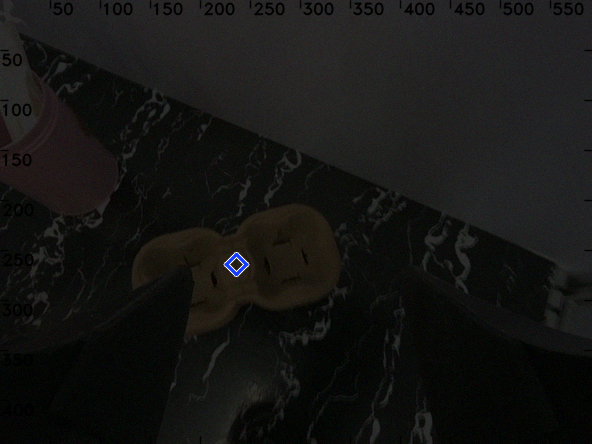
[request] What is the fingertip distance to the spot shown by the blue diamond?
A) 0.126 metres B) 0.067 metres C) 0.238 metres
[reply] C)
